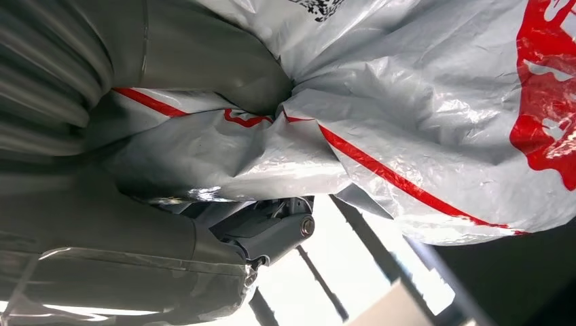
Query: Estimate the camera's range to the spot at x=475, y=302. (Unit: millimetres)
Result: 268 mm
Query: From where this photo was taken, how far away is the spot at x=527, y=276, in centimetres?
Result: 27 cm
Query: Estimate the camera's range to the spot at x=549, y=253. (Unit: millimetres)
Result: 274 mm
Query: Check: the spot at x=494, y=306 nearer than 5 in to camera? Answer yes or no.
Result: No
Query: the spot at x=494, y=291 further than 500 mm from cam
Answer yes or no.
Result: No
